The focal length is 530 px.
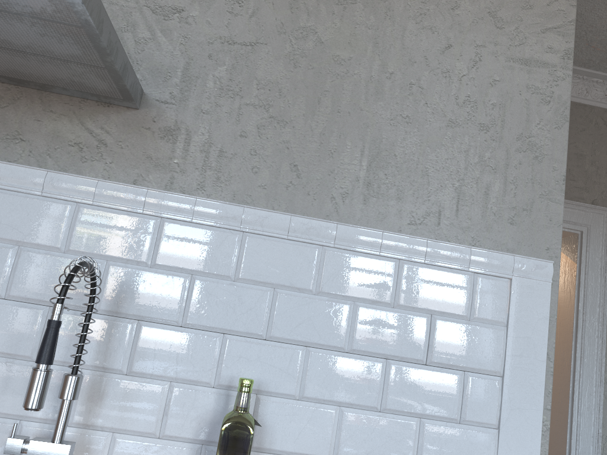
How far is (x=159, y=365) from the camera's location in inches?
45.4

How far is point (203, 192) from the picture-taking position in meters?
1.28

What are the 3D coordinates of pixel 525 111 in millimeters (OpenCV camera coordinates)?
(546, -319, 1438)

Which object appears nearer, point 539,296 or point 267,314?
point 267,314

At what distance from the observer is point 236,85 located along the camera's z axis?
52.8 inches

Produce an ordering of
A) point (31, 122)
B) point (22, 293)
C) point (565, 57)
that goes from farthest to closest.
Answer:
point (565, 57) > point (31, 122) > point (22, 293)

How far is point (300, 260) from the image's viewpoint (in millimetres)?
1235

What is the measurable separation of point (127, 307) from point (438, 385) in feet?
2.40

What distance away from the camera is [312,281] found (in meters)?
1.23

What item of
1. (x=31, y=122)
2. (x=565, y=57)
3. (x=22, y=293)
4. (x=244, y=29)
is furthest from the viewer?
(x=565, y=57)

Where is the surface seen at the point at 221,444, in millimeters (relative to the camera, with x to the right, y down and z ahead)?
(-205, 424, 1026)

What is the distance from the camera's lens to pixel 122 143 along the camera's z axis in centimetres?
128

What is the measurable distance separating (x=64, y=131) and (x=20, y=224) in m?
0.25

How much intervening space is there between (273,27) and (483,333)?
3.10 ft

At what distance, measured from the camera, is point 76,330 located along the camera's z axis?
3.75 ft

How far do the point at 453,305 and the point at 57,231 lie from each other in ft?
3.05

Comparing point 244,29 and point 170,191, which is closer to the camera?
point 170,191

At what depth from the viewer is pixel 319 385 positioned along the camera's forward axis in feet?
3.90

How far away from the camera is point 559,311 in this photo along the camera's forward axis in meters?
3.63

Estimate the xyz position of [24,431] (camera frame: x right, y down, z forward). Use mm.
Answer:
(-629, 424, 1093)

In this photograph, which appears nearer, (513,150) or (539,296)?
(539,296)

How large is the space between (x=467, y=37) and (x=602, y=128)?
277 centimetres

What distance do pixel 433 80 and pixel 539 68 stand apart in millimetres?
316
